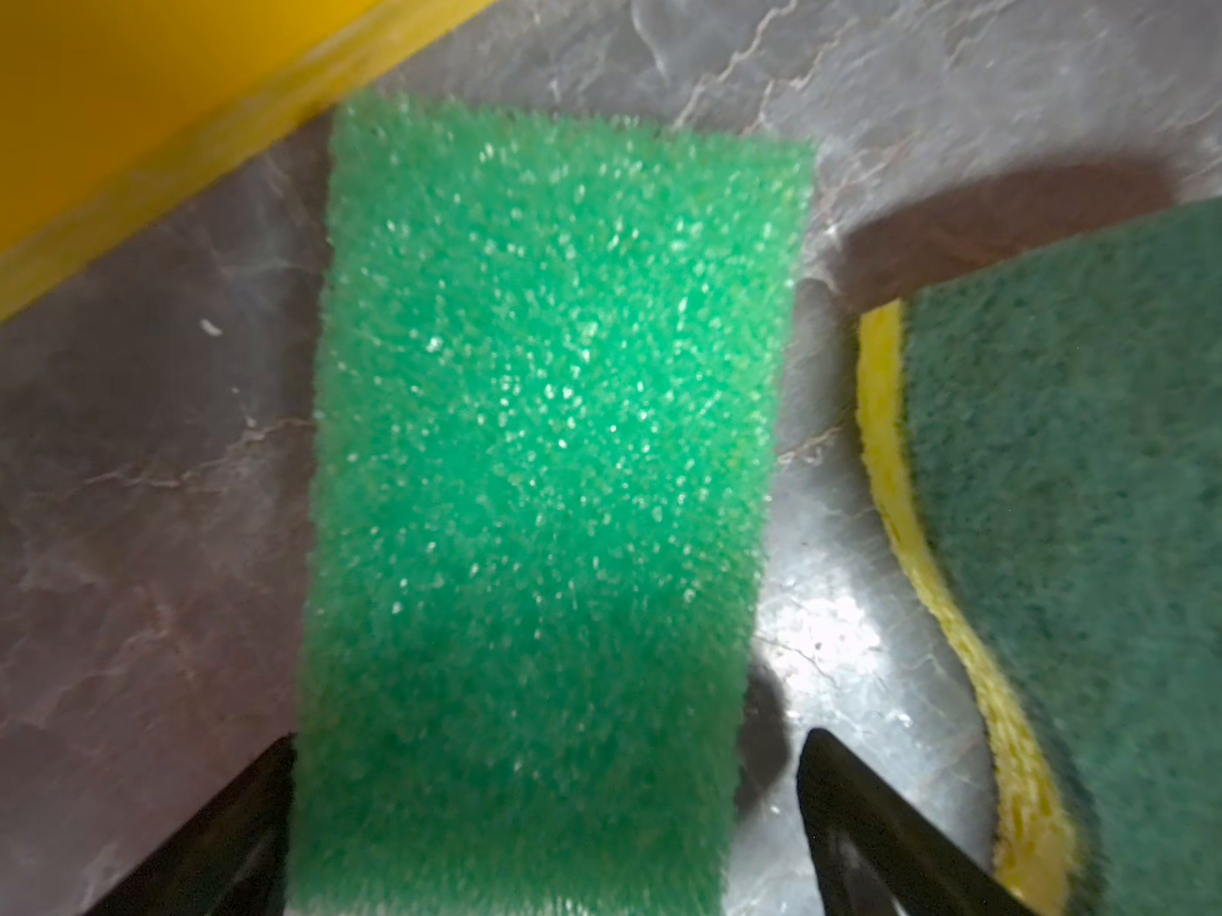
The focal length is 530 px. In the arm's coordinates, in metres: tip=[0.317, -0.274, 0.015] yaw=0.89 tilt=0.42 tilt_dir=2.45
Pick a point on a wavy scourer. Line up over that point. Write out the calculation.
Wavy scourer: at (1104, 526)
Spot straight below the gripper: (548, 747)
Error right in the picture ~ 0.080 m
Error up in the picture ~ 0.043 m
Picture right, in the arm's axes = (cos(yaw), sin(yaw)) = (cos(0.89), sin(0.89)) = (0.629, 0.777)
Picture up, in the arm's axes = (-sin(yaw), cos(yaw)) = (-0.777, 0.629)
Move = error right * picture right + error up * picture up = 0.080 * (0.629, 0.777) + 0.043 * (-0.777, 0.629) = (0.017, 0.089) m
New position = tip + move = (0.317, -0.274) + (0.017, 0.089) = (0.334, -0.185) m
Length of the move = sqrt(0.017**2 + 0.089**2) = 0.091 m
Lined up before moving (within 0.02 m)? 0.091 >= 0.02, so no
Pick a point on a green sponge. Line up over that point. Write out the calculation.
Green sponge: at (539, 484)
Spot straight below the gripper: (548, 747)
Error right in the picture ~ -0.001 m
Error up in the picture ~ 0.048 m
Picture right, in the arm's axes = (cos(yaw), sin(yaw)) = (cos(0.89), sin(0.89)) = (0.629, 0.777)
Picture up, in the arm's axes = (-sin(yaw), cos(yaw)) = (-0.777, 0.629)
Move = error right * picture right + error up * picture up = -0.001 * (0.629, 0.777) + 0.048 * (-0.777, 0.629) = (-0.038, 0.029) m
New position = tip + move = (0.317, -0.274) + (-0.038, 0.029) = (0.279, -0.245) m
Length of the move = sqrt((-0.038)**2 + 0.029**2) = 0.048 m
Lined up before moving (within 0.02 m)? 0.048 >= 0.02, so no
